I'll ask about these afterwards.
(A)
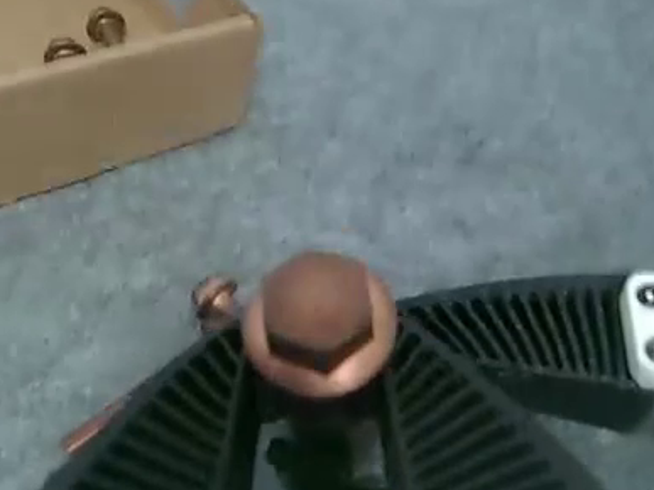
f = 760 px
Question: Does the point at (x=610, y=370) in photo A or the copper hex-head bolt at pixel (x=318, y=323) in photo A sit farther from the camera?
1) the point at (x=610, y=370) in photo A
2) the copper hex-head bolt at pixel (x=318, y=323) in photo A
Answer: 1)

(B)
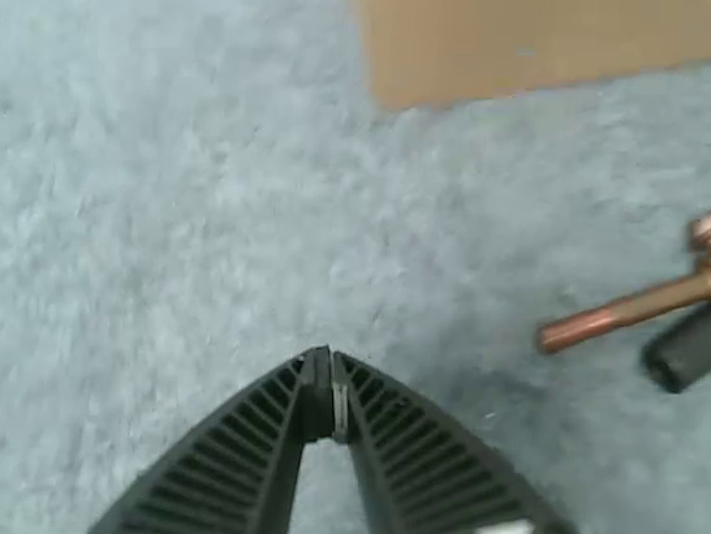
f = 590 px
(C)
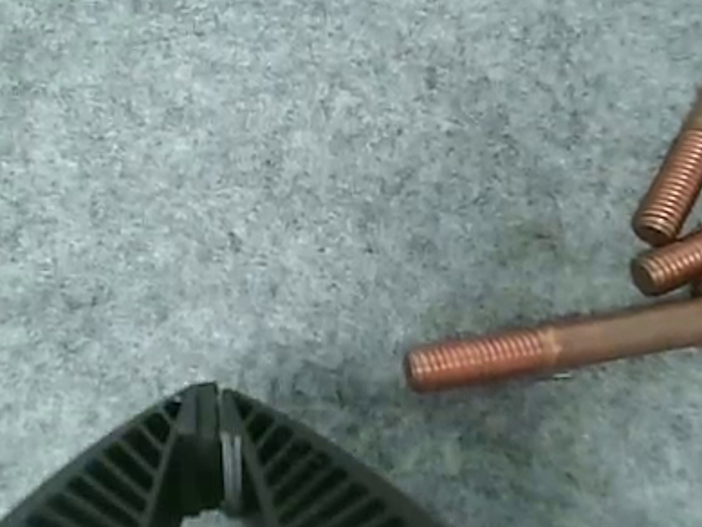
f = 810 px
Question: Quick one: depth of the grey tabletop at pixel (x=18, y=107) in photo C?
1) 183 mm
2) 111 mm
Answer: 1)

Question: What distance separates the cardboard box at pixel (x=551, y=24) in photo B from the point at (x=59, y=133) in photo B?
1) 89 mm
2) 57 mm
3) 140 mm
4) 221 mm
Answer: 4)

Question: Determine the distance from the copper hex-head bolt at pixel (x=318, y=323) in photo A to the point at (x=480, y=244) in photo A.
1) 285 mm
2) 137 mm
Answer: 1)

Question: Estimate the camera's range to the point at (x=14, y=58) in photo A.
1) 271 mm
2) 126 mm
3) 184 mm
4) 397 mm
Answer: 4)

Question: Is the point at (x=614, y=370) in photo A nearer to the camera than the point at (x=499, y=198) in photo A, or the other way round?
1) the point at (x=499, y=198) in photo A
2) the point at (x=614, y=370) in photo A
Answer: 2)

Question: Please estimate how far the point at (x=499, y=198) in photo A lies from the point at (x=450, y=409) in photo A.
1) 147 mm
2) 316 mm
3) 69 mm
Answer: 2)

